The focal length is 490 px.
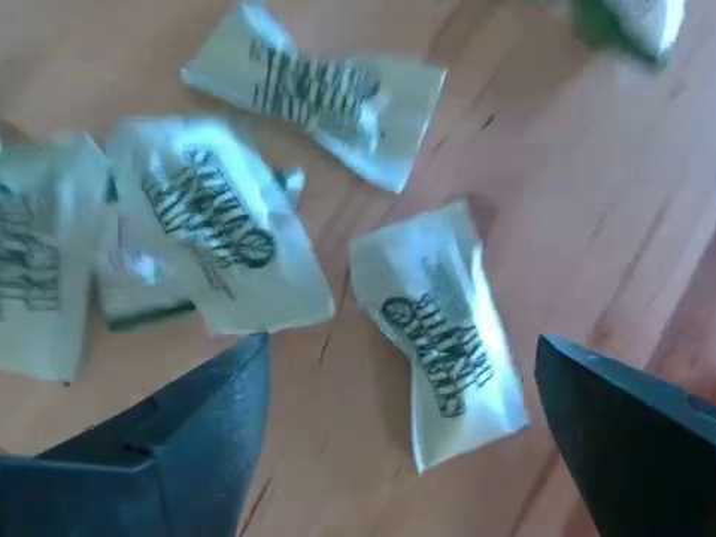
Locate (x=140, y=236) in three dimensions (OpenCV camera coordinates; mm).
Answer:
(-49, -7, 109)

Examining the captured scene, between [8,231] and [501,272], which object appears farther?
[501,272]

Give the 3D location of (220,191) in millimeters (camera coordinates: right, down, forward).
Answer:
(-31, -17, 109)

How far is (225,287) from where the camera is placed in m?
0.109

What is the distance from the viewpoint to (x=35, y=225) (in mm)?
106

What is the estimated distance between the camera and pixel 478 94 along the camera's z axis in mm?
135

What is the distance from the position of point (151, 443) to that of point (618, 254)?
0.417 feet

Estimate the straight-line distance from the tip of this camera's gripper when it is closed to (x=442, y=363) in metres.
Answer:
0.016

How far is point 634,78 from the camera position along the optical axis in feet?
0.466

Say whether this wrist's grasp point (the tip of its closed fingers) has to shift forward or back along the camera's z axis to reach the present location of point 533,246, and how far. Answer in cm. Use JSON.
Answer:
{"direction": "forward", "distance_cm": 2.3}

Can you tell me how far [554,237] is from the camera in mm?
133

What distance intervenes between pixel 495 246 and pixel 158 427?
96 mm

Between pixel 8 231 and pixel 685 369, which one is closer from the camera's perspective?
pixel 8 231

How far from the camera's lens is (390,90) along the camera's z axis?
0.129 m

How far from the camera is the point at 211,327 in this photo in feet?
0.376

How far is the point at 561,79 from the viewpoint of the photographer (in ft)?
0.455

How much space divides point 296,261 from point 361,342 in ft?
0.095

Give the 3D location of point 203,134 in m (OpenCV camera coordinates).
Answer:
(-0.037, -0.032, 0.117)

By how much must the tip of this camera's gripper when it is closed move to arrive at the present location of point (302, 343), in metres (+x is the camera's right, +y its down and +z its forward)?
(-0.026, 0.000, 0.012)

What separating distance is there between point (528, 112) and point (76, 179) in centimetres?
11.8

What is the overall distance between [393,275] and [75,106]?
0.089 meters

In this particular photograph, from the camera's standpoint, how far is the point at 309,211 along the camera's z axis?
0.409ft

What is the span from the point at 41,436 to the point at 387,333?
84mm

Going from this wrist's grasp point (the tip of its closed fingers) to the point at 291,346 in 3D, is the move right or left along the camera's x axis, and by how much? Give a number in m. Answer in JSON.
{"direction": "left", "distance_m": 0.028}

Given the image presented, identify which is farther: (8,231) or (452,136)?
(452,136)
